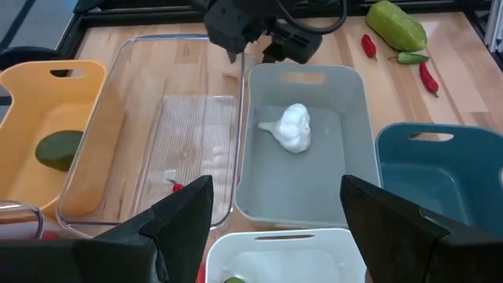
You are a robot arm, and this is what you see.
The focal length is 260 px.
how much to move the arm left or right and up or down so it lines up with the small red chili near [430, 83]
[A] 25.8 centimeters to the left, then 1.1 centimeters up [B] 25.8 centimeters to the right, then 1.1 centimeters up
B
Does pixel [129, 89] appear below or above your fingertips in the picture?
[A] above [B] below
A
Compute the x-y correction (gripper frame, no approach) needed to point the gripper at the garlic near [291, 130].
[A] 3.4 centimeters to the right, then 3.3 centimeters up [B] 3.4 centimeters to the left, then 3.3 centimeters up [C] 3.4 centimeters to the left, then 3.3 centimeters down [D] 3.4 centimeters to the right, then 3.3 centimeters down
D
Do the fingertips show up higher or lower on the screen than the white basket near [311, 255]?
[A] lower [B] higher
B
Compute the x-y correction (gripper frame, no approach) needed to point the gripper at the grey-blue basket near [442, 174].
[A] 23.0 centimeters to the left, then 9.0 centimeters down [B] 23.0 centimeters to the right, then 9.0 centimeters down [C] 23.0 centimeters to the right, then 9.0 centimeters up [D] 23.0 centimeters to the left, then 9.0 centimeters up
B
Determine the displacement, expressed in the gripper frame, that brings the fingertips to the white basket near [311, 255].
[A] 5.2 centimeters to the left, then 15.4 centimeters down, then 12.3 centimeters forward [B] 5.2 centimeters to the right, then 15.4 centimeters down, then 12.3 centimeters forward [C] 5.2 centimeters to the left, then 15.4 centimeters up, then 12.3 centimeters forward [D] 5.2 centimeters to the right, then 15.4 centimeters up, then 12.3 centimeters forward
B
